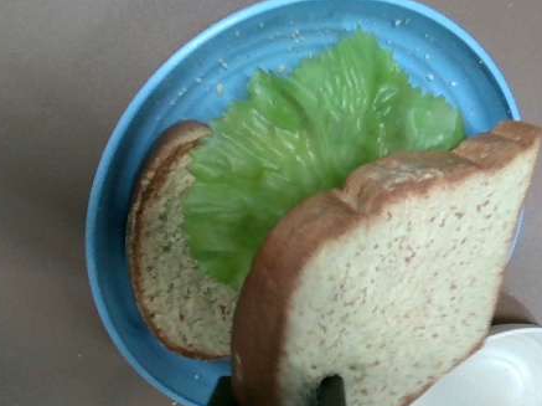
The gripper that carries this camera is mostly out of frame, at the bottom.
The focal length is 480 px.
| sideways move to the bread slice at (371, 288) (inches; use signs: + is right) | 1.1 |
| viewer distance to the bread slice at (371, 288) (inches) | 5.6 |
